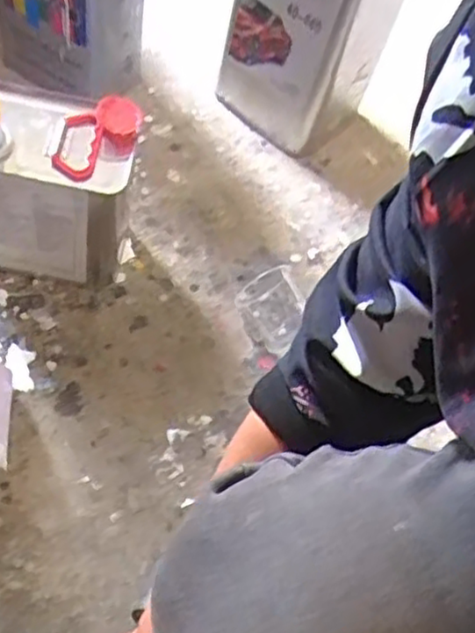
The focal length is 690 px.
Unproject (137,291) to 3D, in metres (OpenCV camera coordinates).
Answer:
(-0.118, -0.025, 0.801)

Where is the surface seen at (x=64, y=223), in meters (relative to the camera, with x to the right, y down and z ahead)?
(-0.176, -0.091, 0.702)

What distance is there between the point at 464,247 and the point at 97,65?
2.394 feet

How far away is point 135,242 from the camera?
32.94 inches

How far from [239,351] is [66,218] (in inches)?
9.26

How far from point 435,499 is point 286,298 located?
0.539 metres

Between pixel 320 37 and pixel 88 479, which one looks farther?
pixel 320 37

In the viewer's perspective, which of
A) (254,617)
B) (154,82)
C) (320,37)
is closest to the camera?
(254,617)

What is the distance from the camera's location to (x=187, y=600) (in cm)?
25.1

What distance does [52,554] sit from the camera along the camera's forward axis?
0.613 meters

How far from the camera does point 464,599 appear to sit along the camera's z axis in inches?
9.96

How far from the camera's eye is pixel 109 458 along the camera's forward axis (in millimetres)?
676

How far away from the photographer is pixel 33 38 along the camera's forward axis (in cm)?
89.0

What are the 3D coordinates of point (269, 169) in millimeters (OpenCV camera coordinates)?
(32, -176, 936)

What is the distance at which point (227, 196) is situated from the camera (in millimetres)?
897

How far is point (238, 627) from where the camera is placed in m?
0.233

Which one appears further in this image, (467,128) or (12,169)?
(12,169)

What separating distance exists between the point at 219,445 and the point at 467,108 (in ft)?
1.663

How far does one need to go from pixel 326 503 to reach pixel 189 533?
56 mm

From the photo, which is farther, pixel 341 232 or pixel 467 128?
pixel 341 232

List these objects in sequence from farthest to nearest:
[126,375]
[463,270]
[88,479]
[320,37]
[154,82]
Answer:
[154,82] > [320,37] > [126,375] > [88,479] > [463,270]

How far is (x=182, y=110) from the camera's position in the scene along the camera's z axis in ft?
3.154

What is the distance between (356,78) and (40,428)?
22.00 inches
